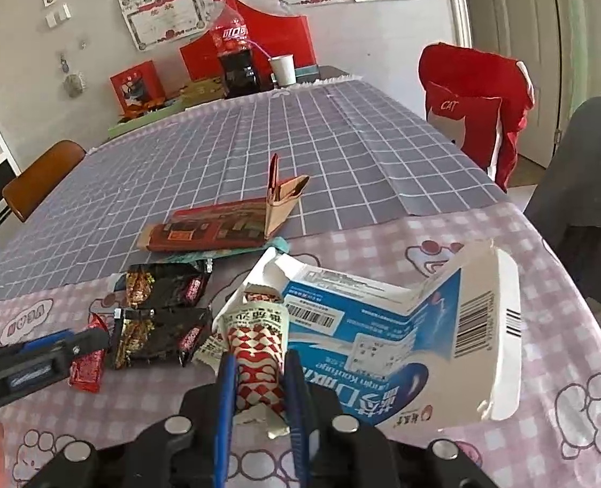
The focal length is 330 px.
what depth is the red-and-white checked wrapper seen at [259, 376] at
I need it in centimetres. approx. 10.9 cm
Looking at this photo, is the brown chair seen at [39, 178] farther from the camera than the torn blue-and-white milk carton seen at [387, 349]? yes
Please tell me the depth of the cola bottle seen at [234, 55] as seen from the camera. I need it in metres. approx. 0.814 m
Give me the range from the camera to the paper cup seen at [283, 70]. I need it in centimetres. approx. 86.6 cm
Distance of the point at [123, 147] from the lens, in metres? approx. 0.749 m
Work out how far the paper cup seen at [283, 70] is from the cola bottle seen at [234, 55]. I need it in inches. approx. 5.7 in
